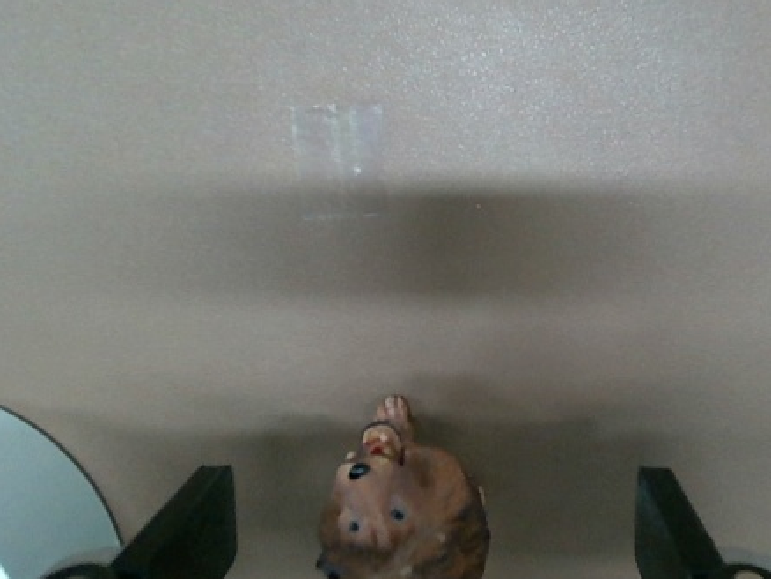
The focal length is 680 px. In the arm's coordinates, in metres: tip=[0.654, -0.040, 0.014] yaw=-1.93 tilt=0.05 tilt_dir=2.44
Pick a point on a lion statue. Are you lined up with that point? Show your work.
Lion statue: at (400, 534)
Going straight down, the gripper lands at: (437, 483)
Gap right in the image ≈ -0.003 m
Gap up in the image ≈ 0.011 m (measured parallel to the ground, though from here the point appears below the landing spot)
Image right, in the arm's axes = (cos(yaw), sin(yaw)) = (cos(-1.93), sin(-1.93)) = (-0.352, -0.936)
Image up, in the arm's axes = (-sin(yaw), cos(yaw)) = (0.936, -0.352)
Move = gap right × image right + gap up × image up = -0.003 × (-0.352, -0.936) + 0.011 × (0.936, -0.352) = (0.011, -0.001) m
Target = tip + move = (0.654, -0.040) + (0.011, -0.001) = (0.665, -0.041) m
Distance to move = √(0.011² + (-0.001)²) = 0.011 m
Lined up (within 0.02 m)? 0.011 < 0.02, so yes
